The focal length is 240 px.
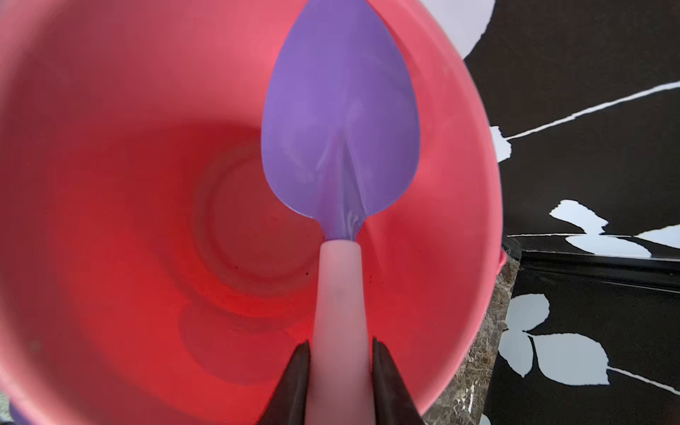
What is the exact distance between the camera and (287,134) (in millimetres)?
103

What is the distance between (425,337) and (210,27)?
0.558 feet

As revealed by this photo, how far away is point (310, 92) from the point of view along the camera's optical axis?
0.100 meters

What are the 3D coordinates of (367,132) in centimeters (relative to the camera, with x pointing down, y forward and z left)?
(-3.4, 10.2, -1.3)

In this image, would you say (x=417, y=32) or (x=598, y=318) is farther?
(x=598, y=318)

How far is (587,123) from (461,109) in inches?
7.54

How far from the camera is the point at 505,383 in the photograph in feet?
1.403

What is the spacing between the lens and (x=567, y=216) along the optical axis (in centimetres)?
32.9

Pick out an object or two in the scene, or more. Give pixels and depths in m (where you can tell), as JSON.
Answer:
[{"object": "bucket", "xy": [110, 147]}, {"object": "purple trowel", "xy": [340, 121], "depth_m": 0.102}]

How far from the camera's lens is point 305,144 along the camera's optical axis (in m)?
0.104

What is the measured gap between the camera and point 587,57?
0.169 m

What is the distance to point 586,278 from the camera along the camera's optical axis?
1.296 feet

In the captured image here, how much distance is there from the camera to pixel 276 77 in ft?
0.320

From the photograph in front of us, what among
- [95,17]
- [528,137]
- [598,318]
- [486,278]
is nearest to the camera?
[95,17]

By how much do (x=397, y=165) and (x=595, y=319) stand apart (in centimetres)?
49.0

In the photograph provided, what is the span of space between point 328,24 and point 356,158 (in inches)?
1.96

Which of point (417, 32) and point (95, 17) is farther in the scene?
point (417, 32)

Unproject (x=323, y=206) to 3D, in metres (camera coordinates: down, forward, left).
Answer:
(-0.005, 0.103, 0.005)
